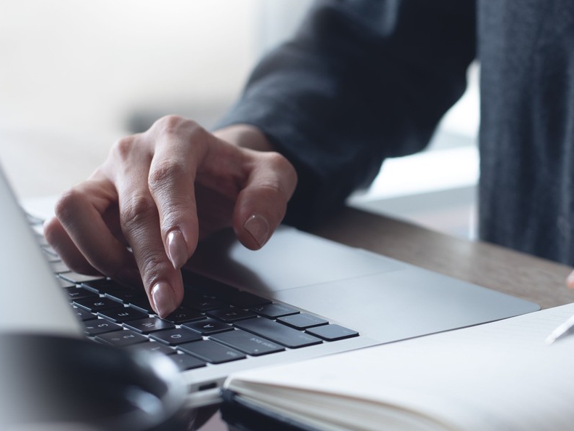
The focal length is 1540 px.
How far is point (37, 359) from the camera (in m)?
0.418
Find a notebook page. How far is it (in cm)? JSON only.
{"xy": [498, 392], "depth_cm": 50.6}
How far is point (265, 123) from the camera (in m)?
0.908
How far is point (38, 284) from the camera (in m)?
0.473
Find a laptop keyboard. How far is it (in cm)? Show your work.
Location: (192, 323)
Opposite edges: (67, 297), (354, 336)
Span in the image = √((354 - 67)² + (336 - 297)²) = 290 px
Actual span ≈ 12.0 cm
Distance from the camera = focal length × actual span / span in the image = 1540 × 12.0 / 290 = 63.7 cm
